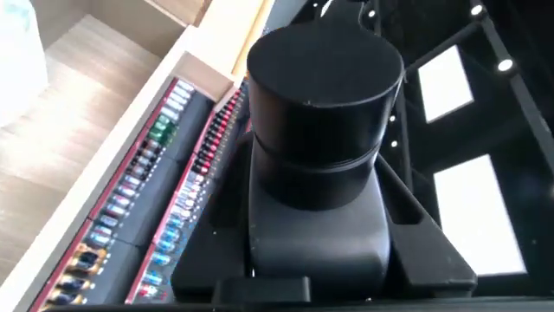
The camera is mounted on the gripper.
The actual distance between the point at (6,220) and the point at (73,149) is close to 17.2cm.
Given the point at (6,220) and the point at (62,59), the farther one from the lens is the point at (62,59).
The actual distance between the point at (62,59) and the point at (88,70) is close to 5.5cm.
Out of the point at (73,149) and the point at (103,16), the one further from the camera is the point at (103,16).
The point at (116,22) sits 76.3cm from the camera.
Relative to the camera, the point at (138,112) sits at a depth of 54.3cm.
